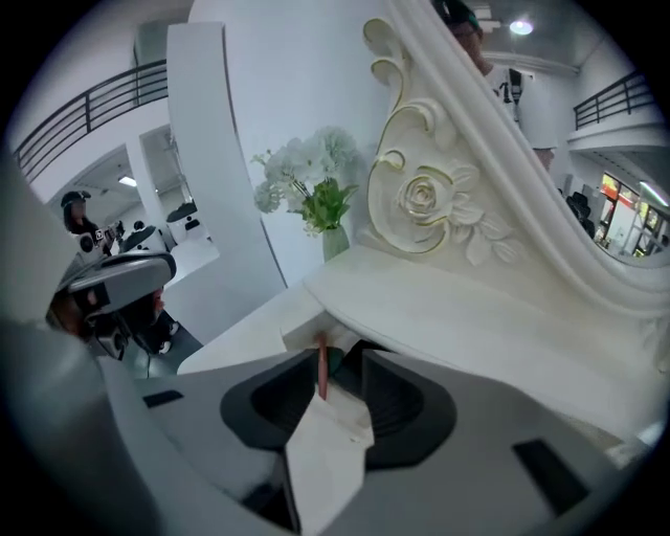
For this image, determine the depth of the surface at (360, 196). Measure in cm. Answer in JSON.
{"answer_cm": 26.7}
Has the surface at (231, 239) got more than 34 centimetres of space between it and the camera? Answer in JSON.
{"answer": true}
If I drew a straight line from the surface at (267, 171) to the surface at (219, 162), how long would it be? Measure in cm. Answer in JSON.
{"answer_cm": 56.7}
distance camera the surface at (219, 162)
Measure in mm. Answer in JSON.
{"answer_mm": 463}
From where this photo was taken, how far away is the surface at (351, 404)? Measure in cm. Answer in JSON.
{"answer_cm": 15.5}
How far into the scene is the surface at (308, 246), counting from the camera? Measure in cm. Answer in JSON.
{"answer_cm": 50.8}
